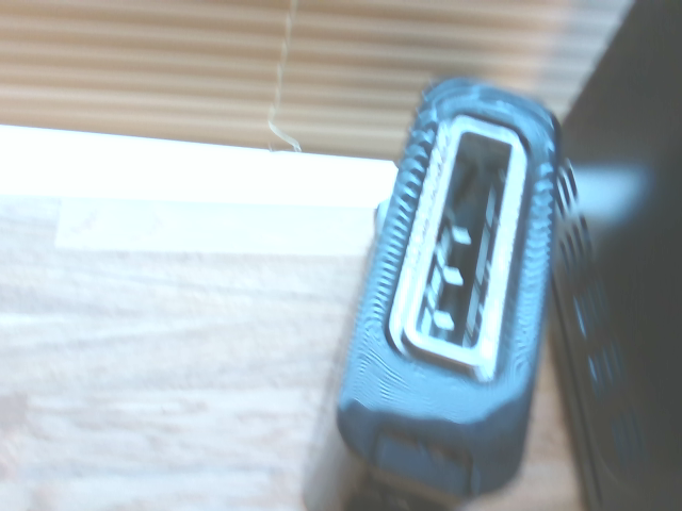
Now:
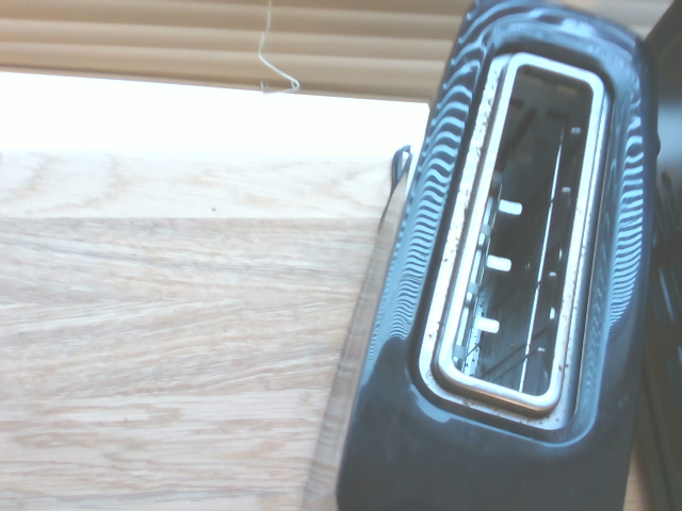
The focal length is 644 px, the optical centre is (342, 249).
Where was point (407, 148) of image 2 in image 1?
[388, 201]
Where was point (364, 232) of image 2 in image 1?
[353, 267]
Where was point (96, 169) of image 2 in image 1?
[139, 213]
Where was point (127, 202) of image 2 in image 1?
[164, 239]
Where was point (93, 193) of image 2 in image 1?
[136, 231]
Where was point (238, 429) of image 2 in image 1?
[252, 419]
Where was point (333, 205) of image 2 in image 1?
[328, 245]
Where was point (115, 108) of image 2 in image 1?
[154, 165]
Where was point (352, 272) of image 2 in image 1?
[343, 298]
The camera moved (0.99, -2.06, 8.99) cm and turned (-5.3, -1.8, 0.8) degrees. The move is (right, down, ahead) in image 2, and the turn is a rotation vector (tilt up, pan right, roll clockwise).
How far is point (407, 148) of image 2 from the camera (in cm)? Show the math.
In image 1: (388, 201)
Lens distortion: small
Without the rotation = (388, 201) rotated by (5.3, 1.8, -0.8) degrees = (408, 139)
Parallax in y = 139 - 148 = -9 px, too small to triangulate
Depth by eye ~ 40.1 cm
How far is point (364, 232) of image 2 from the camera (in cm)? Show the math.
In image 1: (353, 267)
Lens distortion: small
Without the rotation = (353, 267) rotated by (5.3, 1.8, -0.8) degrees = (373, 207)
Parallax in y = 207 - 232 = -25 px
Pixels from centre = 207 - 249 = -42 px
Depth = (focal length * move down - pixels from centre * move ahead) / parallax = (644 * (-2.06) - (-42) * 8.99) / (-25) = (-1326.64 - (-377.58)) / (-25) = -949.06 / (-25) = 38.0 cm
